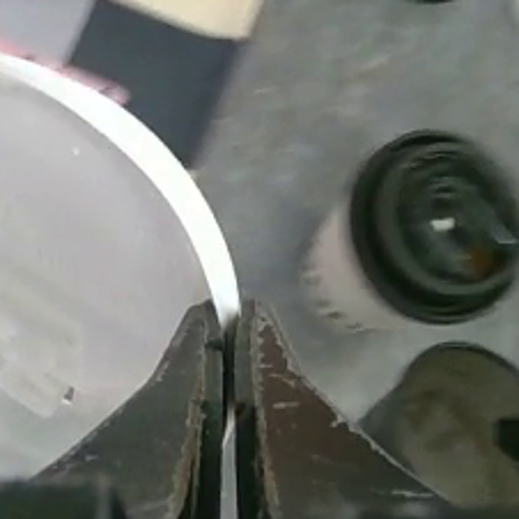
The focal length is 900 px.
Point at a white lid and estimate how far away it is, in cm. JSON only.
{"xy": [21, 246], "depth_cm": 16.4}
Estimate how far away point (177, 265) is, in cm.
14.5
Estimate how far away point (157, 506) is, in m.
0.071
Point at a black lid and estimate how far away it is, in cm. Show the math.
Position in the image: (435, 207)
Opposite edges: (394, 144), (479, 312)
Span in the image = √((479 - 394)² + (312 - 144)²) = 188 px
Real span ≈ 8.4 cm
Depth = focal length × real span / span in the image = 900 × 8.4 / 188 = 40.2 cm
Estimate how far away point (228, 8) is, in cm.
54.3
